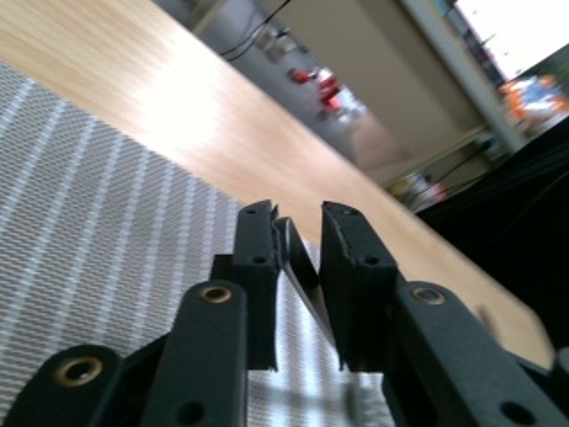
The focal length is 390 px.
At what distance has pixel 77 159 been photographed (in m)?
0.144

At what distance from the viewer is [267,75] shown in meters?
1.912

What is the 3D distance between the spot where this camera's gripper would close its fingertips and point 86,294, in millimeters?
72

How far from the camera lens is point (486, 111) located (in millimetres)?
1645

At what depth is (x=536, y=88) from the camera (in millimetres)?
1949

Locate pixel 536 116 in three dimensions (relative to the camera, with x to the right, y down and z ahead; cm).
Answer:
(118.6, -45.8, 187.8)

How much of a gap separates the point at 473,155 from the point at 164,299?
1.942m

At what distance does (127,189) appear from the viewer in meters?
0.155

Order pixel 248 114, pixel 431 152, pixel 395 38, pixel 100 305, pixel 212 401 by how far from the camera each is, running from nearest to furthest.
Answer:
pixel 212 401, pixel 100 305, pixel 248 114, pixel 395 38, pixel 431 152

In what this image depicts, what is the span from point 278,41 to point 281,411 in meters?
2.118

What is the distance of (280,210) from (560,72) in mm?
2447

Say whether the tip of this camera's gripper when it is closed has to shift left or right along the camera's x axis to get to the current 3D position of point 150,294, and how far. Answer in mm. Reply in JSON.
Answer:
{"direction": "left", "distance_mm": 53}

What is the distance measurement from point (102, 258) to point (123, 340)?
3.0 centimetres

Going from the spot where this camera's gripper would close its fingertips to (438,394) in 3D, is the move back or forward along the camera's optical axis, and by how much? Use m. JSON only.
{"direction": "back", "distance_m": 0.059}

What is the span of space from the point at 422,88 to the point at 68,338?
1.700 metres

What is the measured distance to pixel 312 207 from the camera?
0.262 metres

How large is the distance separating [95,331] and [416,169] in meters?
1.955

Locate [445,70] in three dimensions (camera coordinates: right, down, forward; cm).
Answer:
(62.5, -55.8, 153.3)

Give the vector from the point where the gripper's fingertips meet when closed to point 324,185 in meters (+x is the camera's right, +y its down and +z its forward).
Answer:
(0.026, -0.028, 0.177)

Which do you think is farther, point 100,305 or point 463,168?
point 463,168

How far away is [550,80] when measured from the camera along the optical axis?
6.636 ft

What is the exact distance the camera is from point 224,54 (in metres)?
1.678

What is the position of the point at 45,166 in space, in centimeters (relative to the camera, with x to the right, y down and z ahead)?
(-8.6, -1.7, 13.3)

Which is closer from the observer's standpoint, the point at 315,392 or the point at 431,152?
the point at 315,392

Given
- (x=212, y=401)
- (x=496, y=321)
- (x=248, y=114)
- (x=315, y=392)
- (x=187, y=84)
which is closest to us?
(x=212, y=401)

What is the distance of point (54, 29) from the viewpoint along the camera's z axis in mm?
165

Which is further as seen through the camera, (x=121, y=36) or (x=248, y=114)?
(x=248, y=114)
